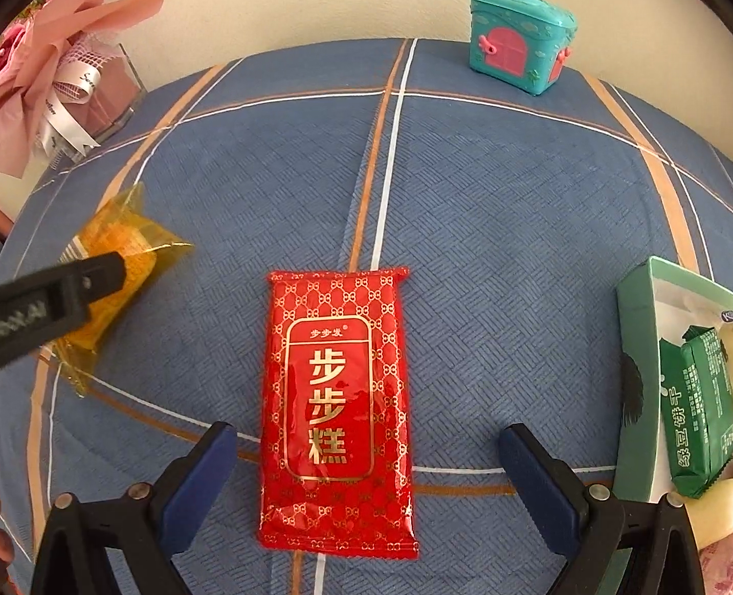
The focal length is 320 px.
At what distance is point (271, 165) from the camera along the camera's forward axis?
0.172 meters

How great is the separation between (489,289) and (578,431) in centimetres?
7.2

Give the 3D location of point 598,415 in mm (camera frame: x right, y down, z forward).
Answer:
(99, 47, 99)

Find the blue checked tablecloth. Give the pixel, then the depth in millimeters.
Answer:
(514, 228), 137 millimeters

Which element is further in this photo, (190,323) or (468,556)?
(190,323)

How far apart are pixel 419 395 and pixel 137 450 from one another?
0.454ft

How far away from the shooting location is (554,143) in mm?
163

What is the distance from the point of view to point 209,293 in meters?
0.141

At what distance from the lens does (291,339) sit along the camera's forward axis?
11.7cm

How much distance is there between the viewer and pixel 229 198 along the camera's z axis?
0.543ft

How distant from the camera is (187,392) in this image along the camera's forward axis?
0.122 metres

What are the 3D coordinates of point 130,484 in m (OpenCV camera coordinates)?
(-0.120, 0.090, 0.103)

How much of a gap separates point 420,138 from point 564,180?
0.088 metres

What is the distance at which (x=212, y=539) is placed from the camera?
0.305 feet

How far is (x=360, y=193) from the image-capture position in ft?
0.506

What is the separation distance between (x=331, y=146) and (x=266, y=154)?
4.2 centimetres

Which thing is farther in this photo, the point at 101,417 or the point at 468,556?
the point at 101,417

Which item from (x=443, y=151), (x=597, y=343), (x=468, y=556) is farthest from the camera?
(x=443, y=151)

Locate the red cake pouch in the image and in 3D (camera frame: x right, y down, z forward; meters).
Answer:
(340, 407), at (-0.009, 0.038, 0.106)
